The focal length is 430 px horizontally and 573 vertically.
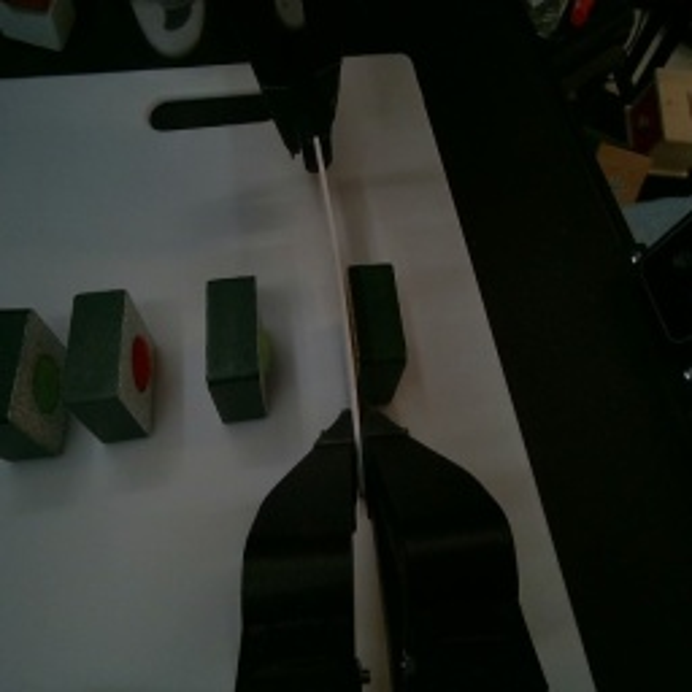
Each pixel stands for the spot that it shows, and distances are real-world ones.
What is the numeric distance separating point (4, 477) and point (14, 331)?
0.179 ft

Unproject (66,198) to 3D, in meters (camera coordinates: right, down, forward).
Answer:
(-0.156, -0.063, 0.233)

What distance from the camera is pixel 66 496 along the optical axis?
0.181 metres

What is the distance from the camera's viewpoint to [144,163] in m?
0.244

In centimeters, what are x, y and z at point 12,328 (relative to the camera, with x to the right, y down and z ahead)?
(-13.1, -0.6, 16.3)

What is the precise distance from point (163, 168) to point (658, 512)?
0.959ft

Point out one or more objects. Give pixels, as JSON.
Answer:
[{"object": "blocks", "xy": [241, 355]}]

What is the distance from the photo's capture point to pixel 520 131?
28.4 centimetres

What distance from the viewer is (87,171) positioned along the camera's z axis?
240mm

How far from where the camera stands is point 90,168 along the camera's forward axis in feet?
0.791

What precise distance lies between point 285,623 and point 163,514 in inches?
5.21

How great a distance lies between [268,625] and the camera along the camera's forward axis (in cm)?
7.0

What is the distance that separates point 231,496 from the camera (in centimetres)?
18.5

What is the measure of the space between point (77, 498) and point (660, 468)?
0.899ft

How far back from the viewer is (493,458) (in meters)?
0.197
